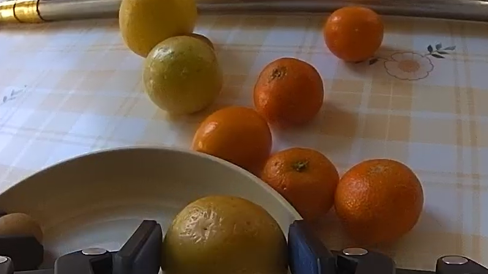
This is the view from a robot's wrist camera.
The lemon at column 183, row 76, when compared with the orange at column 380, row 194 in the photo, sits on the left.
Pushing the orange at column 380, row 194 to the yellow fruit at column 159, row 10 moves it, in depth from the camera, farther
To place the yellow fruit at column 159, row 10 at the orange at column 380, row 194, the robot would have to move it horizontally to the right in the image.
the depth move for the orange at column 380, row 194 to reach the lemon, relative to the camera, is farther
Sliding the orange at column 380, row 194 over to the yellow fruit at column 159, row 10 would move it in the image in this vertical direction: up.
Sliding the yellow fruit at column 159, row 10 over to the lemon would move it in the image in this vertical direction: down.
